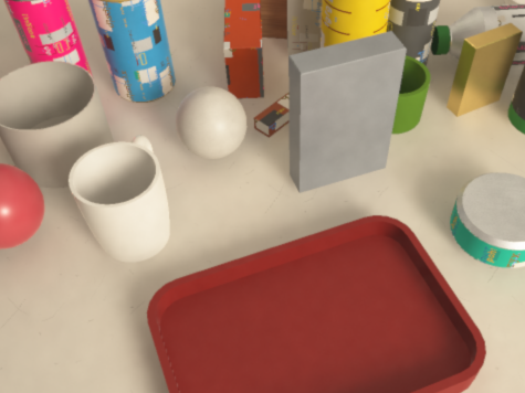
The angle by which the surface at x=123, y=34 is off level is 90°.
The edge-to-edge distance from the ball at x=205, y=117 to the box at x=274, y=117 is 17 mm.
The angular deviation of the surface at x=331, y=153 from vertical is 0°.
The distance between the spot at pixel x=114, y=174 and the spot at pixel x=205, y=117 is 95 mm.
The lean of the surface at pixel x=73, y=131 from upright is 0°.
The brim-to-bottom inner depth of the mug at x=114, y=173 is 75 mm.
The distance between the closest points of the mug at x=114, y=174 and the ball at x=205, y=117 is 33 mm.
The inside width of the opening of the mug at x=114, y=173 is 64 mm.
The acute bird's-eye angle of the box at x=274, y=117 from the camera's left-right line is 47°.
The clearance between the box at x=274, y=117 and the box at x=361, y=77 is 55 mm.
